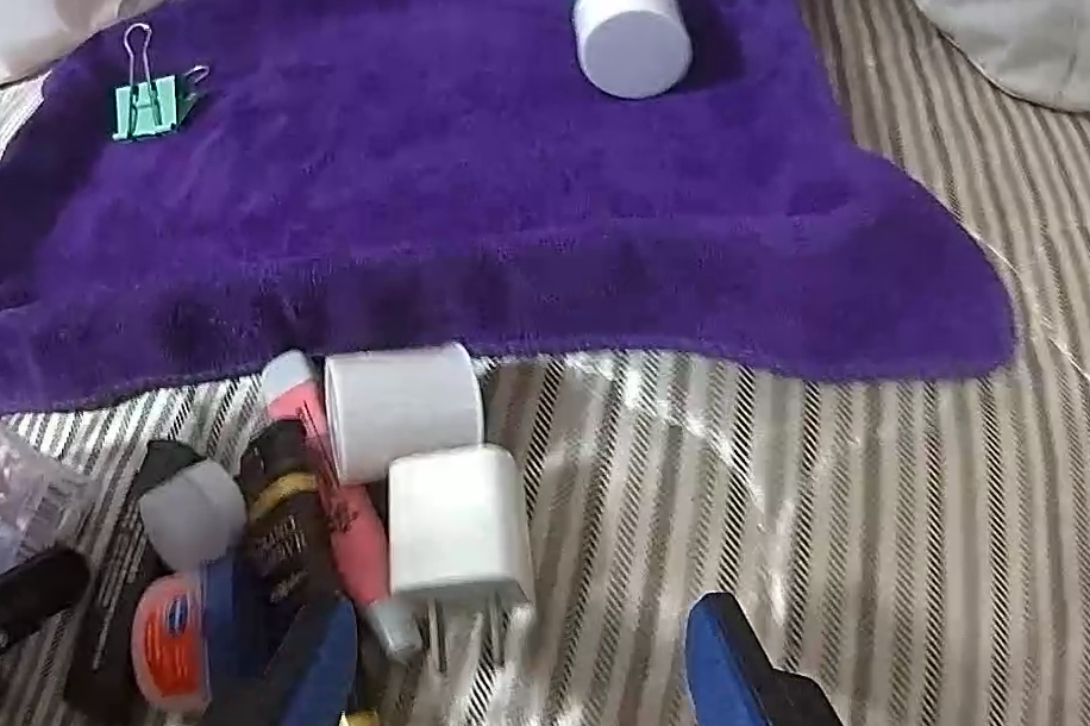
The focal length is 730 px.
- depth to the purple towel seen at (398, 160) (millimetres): 233
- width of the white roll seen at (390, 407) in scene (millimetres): 23
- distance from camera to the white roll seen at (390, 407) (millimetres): 155
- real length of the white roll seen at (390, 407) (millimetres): 33
